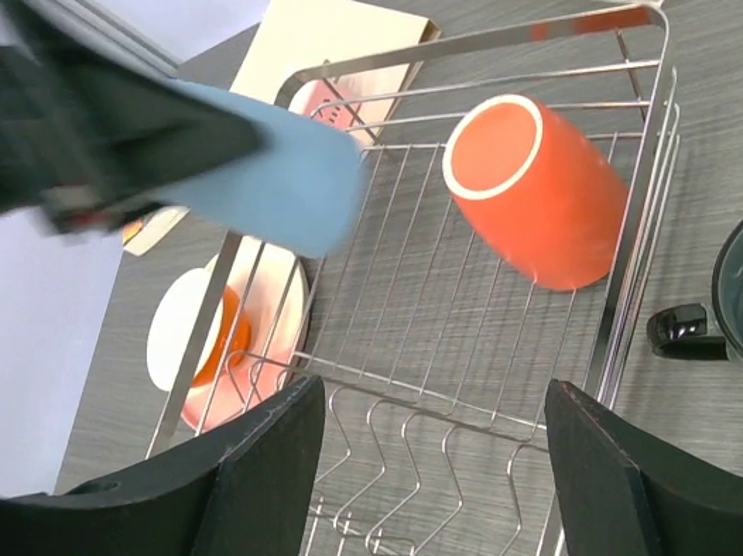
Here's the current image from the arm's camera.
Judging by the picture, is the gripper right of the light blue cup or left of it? right
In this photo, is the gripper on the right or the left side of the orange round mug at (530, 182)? left
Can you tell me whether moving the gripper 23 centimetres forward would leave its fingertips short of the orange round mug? No
